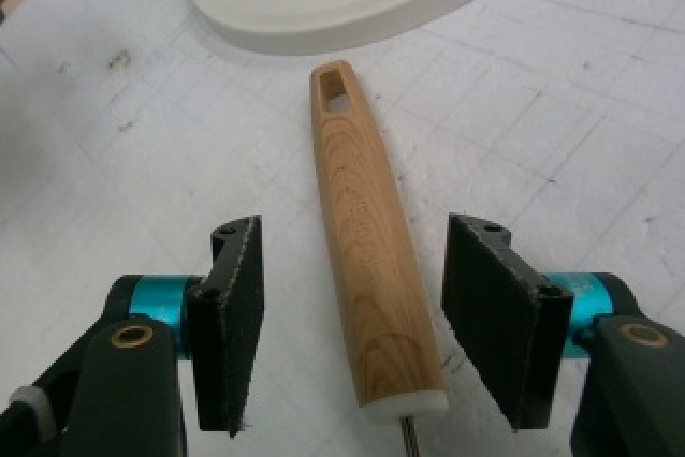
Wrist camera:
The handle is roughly two centimetres across.
